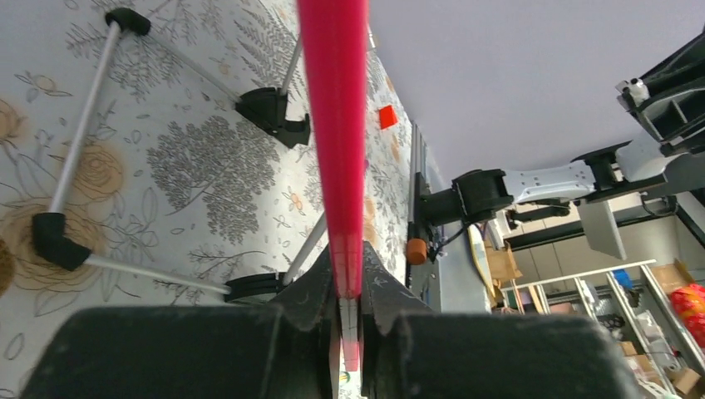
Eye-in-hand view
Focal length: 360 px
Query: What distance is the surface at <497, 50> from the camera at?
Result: approx. 781 millimetres
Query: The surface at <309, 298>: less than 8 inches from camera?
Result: yep
